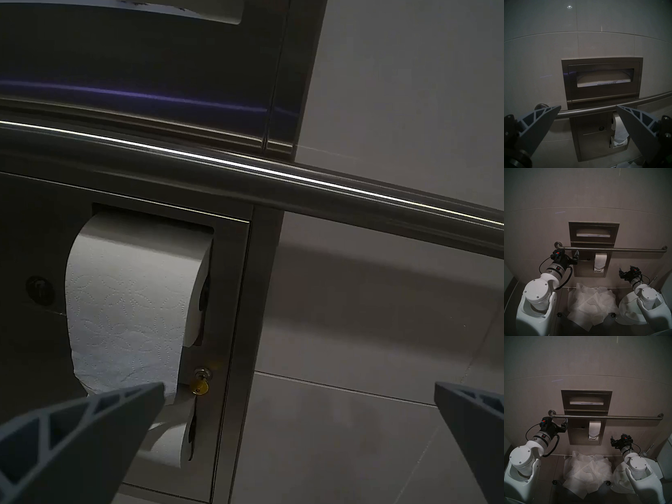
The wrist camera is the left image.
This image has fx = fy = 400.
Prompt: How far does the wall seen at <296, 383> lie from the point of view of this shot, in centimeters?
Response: 44.8 cm.

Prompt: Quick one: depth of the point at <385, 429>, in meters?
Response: 0.455 m.

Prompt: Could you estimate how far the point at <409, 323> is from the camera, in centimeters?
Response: 39.5 cm.

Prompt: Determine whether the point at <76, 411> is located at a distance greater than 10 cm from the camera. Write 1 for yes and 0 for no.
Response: 0

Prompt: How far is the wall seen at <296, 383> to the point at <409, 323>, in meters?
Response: 0.148 m.

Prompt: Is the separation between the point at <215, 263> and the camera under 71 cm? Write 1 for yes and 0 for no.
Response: 1

